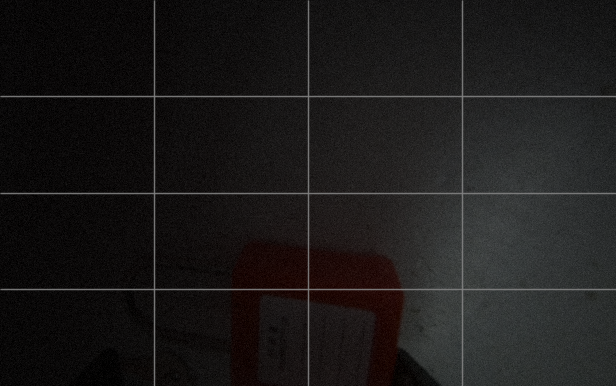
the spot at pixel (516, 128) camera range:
9.5 centimetres
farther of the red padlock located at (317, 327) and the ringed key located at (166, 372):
The ringed key
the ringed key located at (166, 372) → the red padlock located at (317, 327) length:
7.5 centimetres
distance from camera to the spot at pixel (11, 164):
10.4 centimetres
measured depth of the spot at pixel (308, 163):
9.9 centimetres
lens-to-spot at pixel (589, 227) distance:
10.0 centimetres
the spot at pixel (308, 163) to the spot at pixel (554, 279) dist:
7.5 centimetres
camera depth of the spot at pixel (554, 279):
10.5 centimetres
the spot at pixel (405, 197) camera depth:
10.1 centimetres
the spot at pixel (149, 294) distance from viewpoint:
11.5 centimetres
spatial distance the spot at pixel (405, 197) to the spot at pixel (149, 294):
9.4 centimetres
